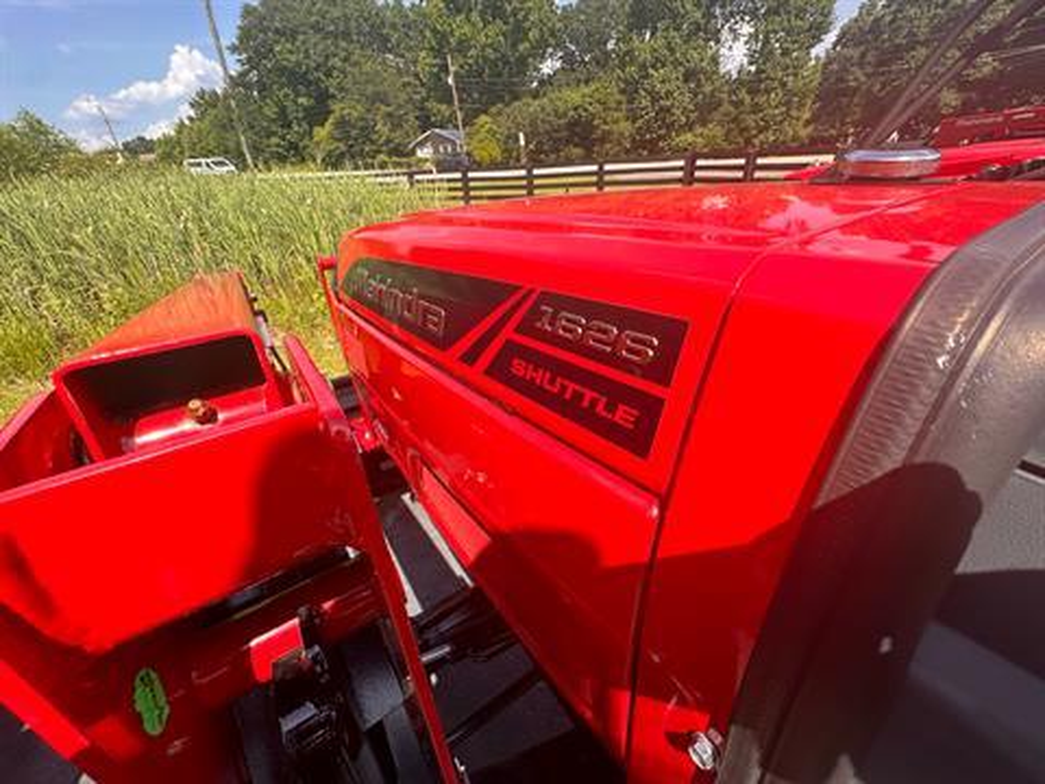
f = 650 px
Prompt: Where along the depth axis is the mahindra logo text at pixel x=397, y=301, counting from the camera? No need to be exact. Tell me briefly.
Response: Maybe 96 cm.

